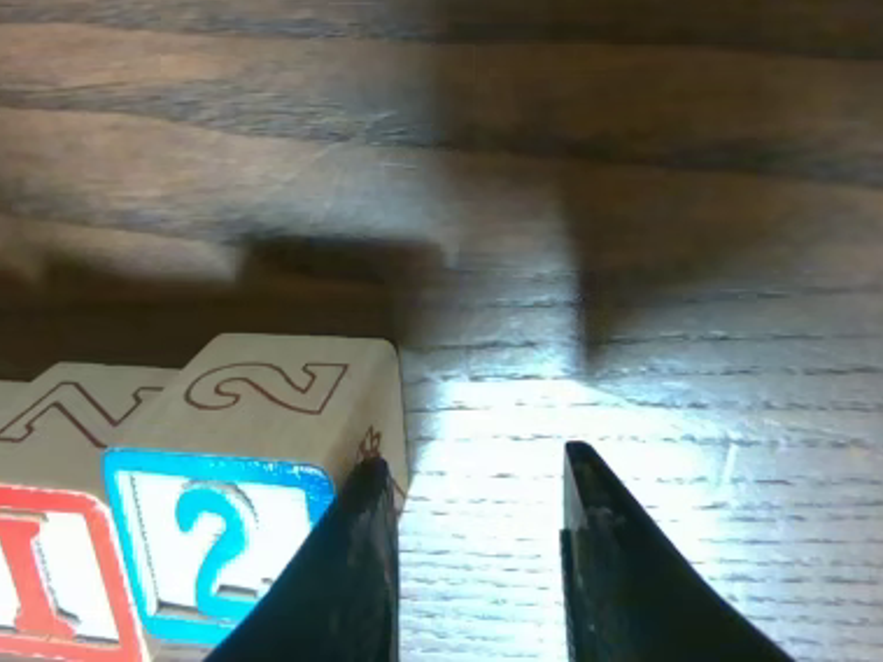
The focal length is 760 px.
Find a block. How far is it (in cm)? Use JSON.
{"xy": [229, 467], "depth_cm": 8.7}
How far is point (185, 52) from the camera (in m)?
0.102
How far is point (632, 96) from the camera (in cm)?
9.3
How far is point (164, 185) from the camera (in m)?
0.109
